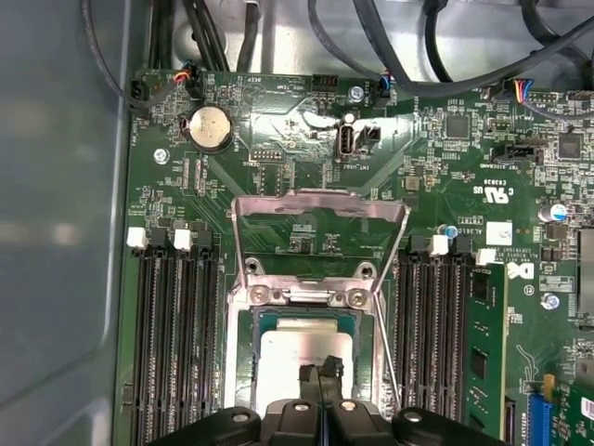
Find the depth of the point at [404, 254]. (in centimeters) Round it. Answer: Approximately 18 centimeters.
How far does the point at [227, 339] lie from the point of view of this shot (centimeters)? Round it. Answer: Approximately 18 centimeters.
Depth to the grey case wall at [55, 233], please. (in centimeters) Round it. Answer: Roughly 13 centimeters from the viewpoint.
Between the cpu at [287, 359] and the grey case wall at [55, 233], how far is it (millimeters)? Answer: Looks like 109 millimeters.
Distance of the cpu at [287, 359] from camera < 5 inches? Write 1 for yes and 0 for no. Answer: 0
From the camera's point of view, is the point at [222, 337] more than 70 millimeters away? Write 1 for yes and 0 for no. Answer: 1
